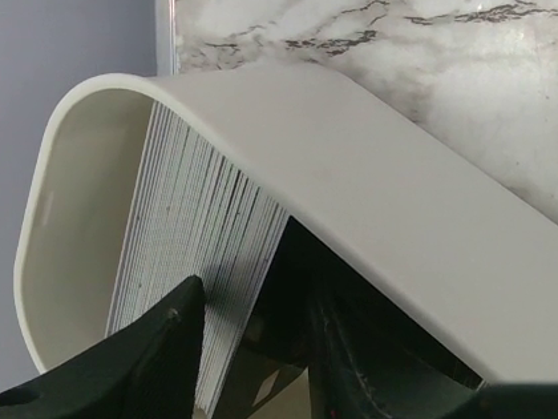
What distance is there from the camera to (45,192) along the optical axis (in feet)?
0.466

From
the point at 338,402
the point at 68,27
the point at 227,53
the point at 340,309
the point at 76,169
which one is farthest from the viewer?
the point at 68,27

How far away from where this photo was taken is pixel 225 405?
15.8cm

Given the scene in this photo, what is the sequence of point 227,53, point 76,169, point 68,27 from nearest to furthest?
point 76,169
point 227,53
point 68,27

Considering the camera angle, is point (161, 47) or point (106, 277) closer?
point (106, 277)

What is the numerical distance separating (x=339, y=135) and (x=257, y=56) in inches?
2.72

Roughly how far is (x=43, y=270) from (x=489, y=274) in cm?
11.5

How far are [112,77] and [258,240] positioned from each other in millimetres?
47

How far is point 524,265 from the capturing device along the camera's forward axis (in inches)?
4.75

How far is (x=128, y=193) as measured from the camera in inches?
6.26

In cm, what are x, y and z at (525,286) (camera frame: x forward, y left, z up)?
(11.3, -4.9, -1.5)

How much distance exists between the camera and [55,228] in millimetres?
151

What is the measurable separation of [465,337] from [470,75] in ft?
0.291

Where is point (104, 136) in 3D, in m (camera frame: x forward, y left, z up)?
(0.139, 0.042, 0.018)

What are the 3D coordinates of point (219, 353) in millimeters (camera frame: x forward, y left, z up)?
(148, 15, -37)

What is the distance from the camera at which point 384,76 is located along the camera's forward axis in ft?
0.554

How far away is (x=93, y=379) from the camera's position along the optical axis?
0.267 ft

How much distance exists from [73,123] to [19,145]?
0.095m

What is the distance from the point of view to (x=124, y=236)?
16.9cm

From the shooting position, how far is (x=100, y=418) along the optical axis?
63 millimetres

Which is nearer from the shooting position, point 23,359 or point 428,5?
point 428,5

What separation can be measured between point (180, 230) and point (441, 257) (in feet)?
0.216

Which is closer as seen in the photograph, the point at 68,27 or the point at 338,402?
the point at 338,402
